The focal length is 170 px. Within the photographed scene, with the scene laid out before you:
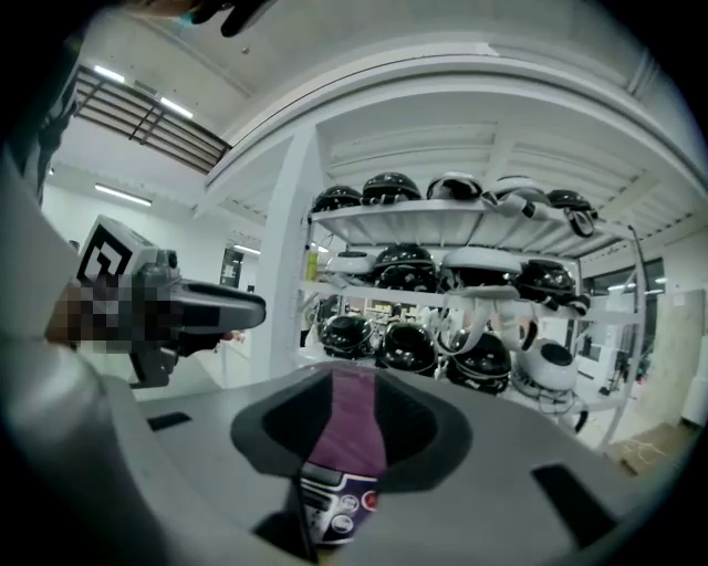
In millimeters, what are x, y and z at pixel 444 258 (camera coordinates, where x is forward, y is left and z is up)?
(772, -448, 134)

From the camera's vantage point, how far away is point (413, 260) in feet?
2.253

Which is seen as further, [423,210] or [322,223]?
[322,223]

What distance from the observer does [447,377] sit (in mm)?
719

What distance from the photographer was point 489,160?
1.137 m

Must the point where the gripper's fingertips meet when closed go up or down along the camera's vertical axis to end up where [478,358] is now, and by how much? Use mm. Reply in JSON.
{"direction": "down", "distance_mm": 265}

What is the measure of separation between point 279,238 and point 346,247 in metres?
0.691

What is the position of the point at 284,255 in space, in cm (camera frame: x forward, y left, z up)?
(89.0, 39.2, 16.3)

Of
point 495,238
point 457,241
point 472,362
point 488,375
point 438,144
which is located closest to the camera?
point 488,375

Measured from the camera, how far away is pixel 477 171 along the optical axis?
1335 mm

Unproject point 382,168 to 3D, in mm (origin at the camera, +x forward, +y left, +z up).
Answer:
(1639, -309, 1309)

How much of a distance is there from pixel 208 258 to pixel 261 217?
1616mm

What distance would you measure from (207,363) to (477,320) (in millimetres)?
3428

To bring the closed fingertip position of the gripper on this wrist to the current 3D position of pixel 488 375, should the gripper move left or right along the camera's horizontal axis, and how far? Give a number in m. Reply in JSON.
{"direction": "right", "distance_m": 0.551}

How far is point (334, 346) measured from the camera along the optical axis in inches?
36.07

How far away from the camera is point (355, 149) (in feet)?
4.709

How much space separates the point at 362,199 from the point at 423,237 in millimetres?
531

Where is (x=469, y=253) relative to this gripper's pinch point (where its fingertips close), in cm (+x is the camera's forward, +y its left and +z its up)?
(46.2, -45.3, 17.4)

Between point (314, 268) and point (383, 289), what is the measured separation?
1.444 ft

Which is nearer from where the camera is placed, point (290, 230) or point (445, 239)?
point (290, 230)

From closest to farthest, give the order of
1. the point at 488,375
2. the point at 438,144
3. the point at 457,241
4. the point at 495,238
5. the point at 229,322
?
1. the point at 229,322
2. the point at 488,375
3. the point at 495,238
4. the point at 457,241
5. the point at 438,144

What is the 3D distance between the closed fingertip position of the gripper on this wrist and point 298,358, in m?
0.944

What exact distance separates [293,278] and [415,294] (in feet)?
2.210

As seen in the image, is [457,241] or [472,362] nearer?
[472,362]

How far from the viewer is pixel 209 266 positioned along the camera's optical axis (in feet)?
10.259

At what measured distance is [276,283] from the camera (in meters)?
0.860

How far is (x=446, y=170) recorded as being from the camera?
1460 mm
